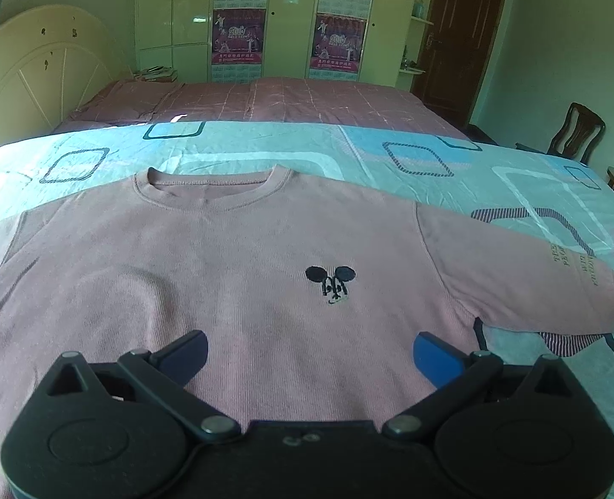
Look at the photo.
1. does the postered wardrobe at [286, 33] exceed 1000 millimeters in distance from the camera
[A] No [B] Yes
B
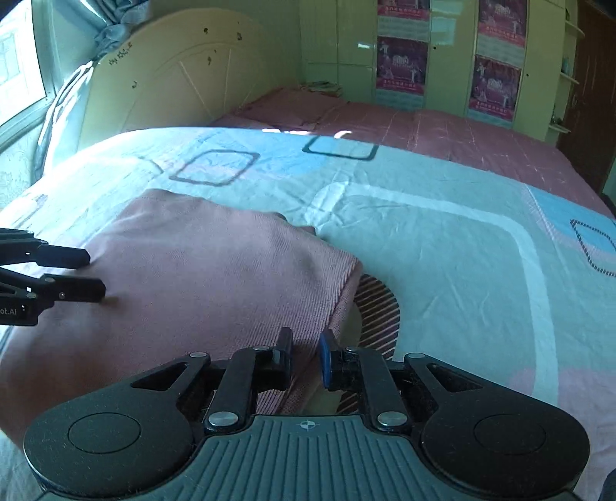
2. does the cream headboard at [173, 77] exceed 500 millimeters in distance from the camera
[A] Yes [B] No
A
